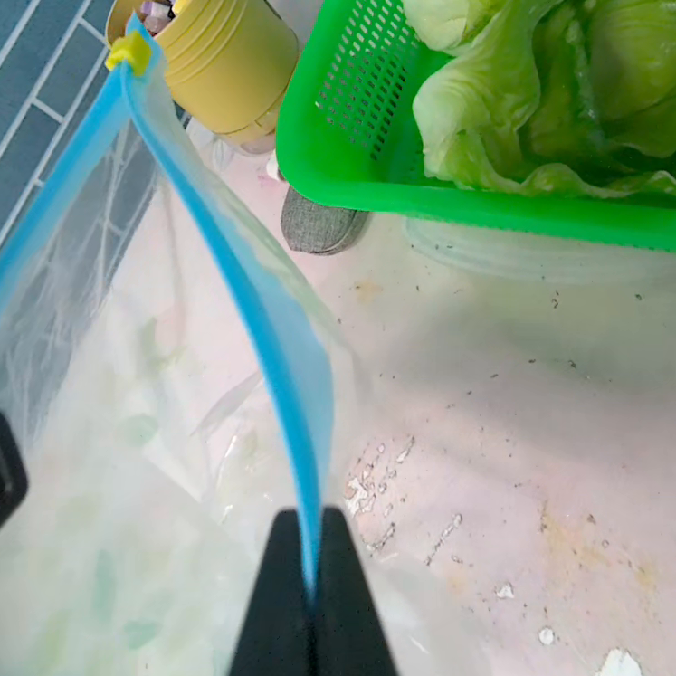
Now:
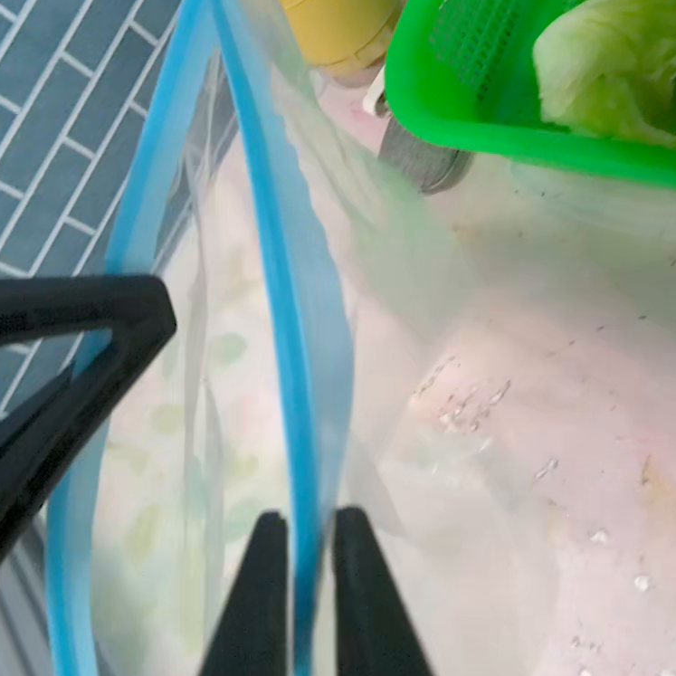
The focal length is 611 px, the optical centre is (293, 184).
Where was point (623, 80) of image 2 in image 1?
[478, 134]
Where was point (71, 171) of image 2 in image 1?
out of view
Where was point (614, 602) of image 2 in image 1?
[522, 661]
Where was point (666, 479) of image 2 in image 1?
[563, 523]
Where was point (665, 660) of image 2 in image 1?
out of view
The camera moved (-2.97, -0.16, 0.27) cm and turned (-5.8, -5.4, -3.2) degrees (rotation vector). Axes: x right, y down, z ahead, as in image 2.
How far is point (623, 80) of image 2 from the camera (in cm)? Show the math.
Match in image 1: (478, 134)
Lens distortion: small, but non-square pixels can throw off triangulation
Estimated depth ≈ 26.0 cm
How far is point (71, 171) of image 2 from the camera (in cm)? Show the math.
Match in image 1: out of view, so can't triangulate
Estimated depth ≈ 60.7 cm
